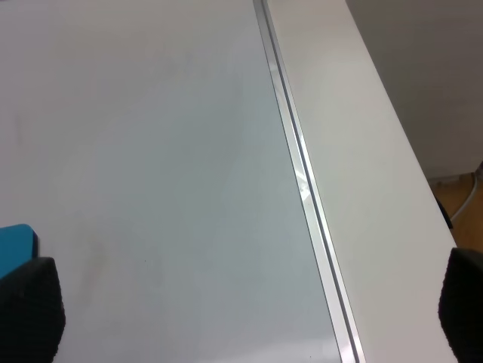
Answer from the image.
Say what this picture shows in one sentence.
A close view of a smooth, pale grey-white surface with a shiny metallic strip running along it, with dark gripper fingers at the lower edges and part of a blue object at the left.

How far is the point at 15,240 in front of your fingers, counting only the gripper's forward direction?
26.2 cm

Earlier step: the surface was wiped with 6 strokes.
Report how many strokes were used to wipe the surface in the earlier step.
6 strokes

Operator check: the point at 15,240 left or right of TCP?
Left

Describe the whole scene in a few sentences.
A plain, pale surface fills most of the view, crossed by a shiny metallic strip towards the right. Part of a blue object with a dark edge shows at the left, and black gripper fingertips show at the lower left and right. Beyond the surface at the right is a grey area, with a brownish patch and a thin cable-like shape below it.

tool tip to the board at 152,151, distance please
37.6 cm

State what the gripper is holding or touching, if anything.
The gripper does not appear to be holding anything.

